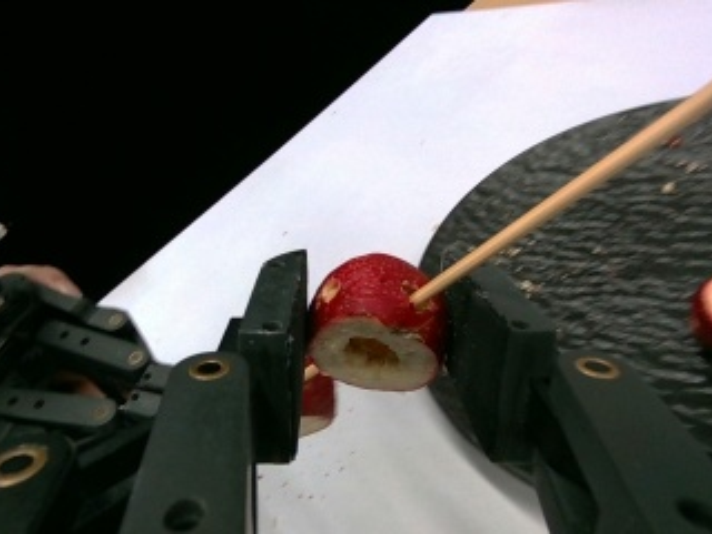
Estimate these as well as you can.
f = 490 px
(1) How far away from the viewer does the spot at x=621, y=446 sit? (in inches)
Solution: Approximately 2.1 in
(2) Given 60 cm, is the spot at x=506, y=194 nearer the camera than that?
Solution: Yes
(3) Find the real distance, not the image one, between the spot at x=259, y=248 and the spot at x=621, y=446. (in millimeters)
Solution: Approximately 375 mm
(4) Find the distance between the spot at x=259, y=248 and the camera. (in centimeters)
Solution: Approximately 41.0 cm
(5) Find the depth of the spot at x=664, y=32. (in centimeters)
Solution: Approximately 33.0 cm
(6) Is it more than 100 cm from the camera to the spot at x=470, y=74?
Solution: No
